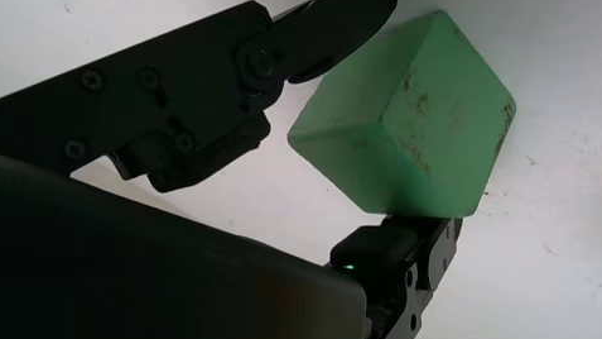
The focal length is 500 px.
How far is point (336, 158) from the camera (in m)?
0.149
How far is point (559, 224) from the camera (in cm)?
23.1
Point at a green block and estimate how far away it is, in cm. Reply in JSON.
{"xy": [405, 124], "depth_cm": 13.9}
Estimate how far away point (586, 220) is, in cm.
21.7
